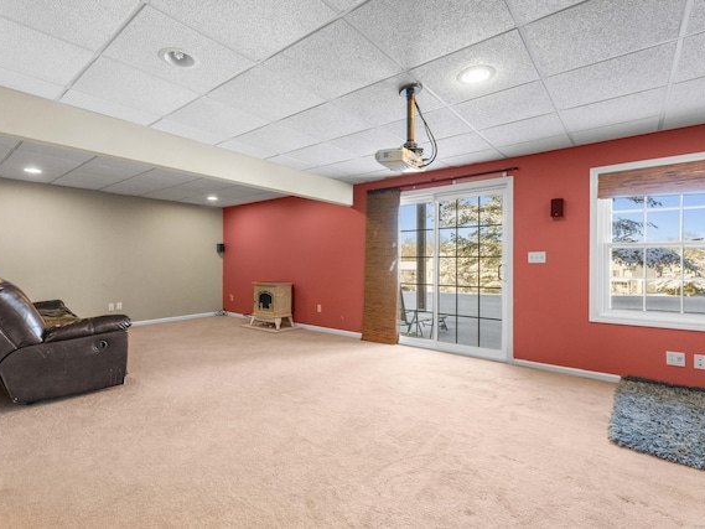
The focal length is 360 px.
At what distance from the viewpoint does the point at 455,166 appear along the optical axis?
4.72m

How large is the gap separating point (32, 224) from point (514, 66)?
682 centimetres

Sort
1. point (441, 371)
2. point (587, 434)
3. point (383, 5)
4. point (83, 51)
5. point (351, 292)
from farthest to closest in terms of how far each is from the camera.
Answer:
point (351, 292) > point (441, 371) > point (587, 434) > point (83, 51) > point (383, 5)

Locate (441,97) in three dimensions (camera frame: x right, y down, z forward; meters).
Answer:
(0.67, -1.27, 2.76)

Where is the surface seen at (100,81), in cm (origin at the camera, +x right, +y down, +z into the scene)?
(-177, -129, 247)

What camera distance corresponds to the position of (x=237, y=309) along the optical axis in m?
7.74

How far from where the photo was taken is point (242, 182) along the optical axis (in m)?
4.24

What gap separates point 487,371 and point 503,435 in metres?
1.57

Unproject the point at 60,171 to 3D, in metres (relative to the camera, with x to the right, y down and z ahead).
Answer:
(-4.08, -1.30, 4.87)

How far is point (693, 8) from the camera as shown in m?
1.83

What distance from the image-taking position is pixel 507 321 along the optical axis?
4410 mm

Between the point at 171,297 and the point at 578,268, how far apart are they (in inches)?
270

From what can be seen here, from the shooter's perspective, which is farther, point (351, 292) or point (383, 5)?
point (351, 292)

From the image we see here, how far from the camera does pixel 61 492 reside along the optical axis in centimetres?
179

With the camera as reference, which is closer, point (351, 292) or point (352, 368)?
point (352, 368)

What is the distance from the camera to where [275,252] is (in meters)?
7.01

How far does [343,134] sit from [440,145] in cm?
107

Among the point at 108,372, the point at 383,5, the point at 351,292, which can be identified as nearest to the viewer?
the point at 383,5

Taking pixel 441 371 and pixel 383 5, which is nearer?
pixel 383 5

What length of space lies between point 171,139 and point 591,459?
428 cm

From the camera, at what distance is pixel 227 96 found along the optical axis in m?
2.73

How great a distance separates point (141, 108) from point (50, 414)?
2.54 meters

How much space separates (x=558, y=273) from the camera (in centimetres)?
406
